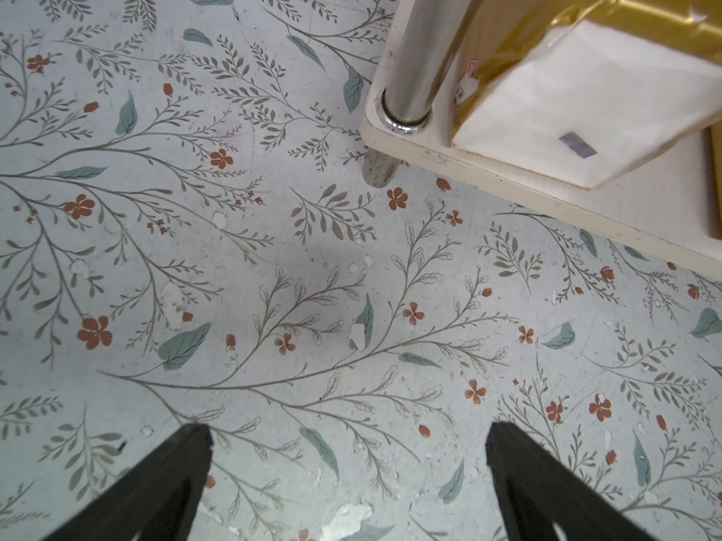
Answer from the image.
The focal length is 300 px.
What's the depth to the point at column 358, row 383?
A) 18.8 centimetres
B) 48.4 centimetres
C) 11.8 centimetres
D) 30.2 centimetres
A)
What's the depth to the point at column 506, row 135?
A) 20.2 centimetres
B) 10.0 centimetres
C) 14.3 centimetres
C)
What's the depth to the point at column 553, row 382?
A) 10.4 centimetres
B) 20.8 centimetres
B)
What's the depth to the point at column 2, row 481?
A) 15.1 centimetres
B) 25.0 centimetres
A)
